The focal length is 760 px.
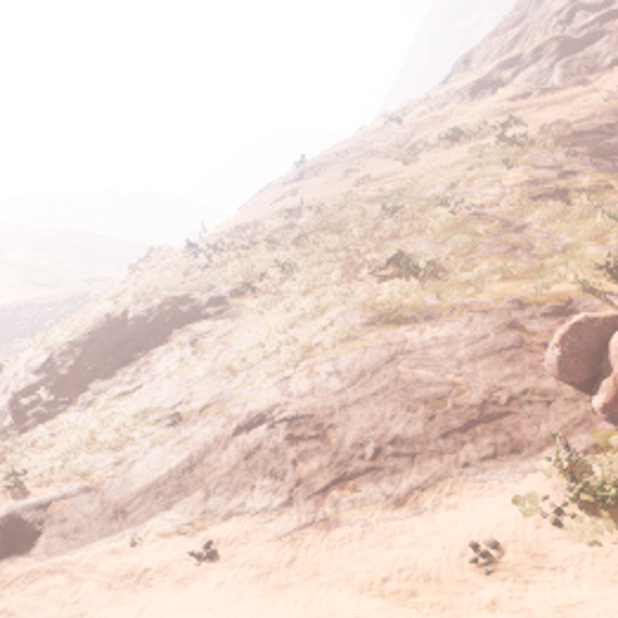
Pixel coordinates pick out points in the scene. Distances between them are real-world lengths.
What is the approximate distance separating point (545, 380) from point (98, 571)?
10.1 metres

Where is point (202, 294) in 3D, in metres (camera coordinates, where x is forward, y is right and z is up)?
(22.95, -3.10, 0.26)

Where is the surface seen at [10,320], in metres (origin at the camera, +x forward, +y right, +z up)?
(75.83, -28.71, -1.73)

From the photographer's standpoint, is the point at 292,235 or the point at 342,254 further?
the point at 292,235

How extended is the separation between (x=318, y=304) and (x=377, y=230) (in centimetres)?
493

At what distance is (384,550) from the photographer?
13013mm

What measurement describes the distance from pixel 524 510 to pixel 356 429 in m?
4.10

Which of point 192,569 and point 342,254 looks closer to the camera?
point 192,569

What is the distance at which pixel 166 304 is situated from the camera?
22.9 m

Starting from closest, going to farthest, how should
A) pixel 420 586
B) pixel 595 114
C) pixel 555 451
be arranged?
pixel 420 586 < pixel 555 451 < pixel 595 114

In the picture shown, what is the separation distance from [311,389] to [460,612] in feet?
23.2

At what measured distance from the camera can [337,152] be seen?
35.8 meters

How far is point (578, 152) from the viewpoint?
2728cm

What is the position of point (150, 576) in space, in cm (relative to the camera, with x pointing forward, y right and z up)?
(1427, -305, -523)

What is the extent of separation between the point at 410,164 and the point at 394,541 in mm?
20917

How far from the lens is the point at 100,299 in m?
26.3

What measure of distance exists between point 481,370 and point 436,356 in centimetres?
112

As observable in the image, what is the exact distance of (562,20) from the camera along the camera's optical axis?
1594 inches

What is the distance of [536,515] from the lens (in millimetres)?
12856

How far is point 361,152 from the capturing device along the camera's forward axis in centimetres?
3541

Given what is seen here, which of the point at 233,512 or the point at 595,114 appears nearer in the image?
the point at 233,512

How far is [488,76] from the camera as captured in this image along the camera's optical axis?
40141mm

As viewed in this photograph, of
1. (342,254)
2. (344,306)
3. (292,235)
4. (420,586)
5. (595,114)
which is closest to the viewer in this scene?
(420,586)
